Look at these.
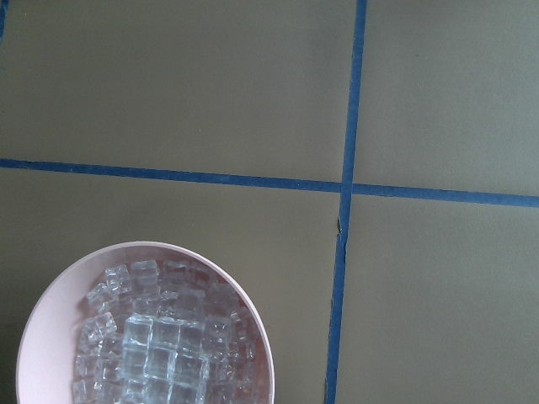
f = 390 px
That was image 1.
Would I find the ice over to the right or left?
left

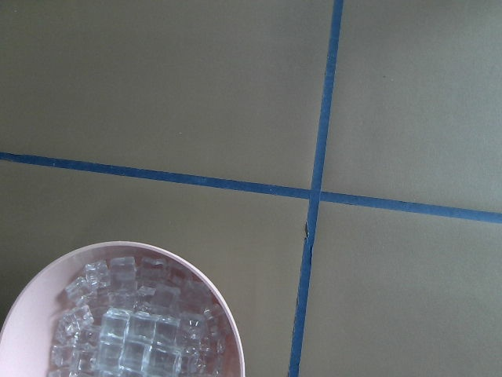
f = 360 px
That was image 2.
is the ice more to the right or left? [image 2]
left

